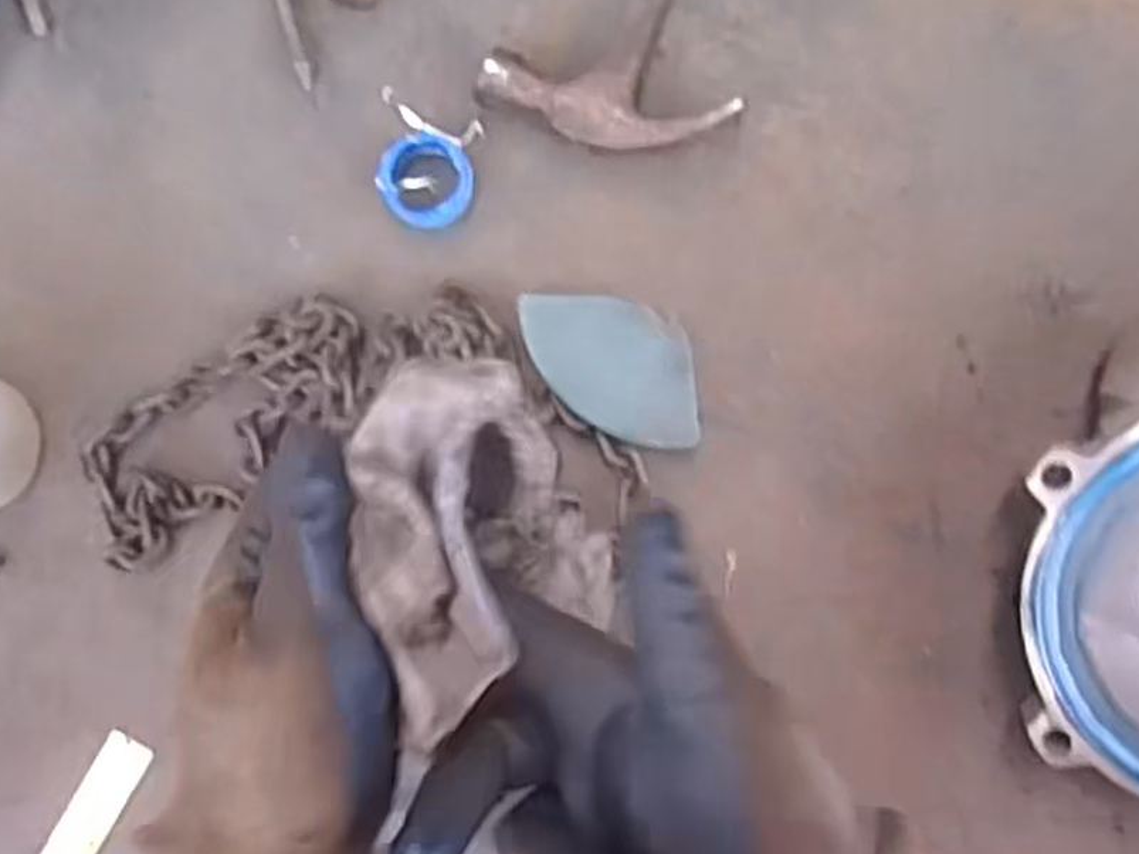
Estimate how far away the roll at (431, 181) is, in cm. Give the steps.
Opposite edges: (375, 181), (476, 181)
True span: about 5.4 cm
Apparent span = 476 - 375 = 101 px
Focal length: about 1100 px
Depth = focal length * true span / apparent span = 1100 * 5.4 / 101 = 58.8 cm
